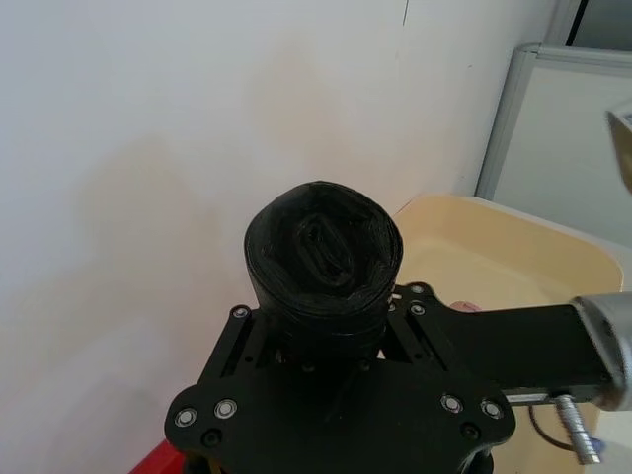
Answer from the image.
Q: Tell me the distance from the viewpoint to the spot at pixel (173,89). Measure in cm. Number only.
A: 19.3
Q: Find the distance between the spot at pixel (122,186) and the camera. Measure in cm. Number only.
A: 18.7
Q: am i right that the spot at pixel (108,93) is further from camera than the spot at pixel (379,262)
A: Yes
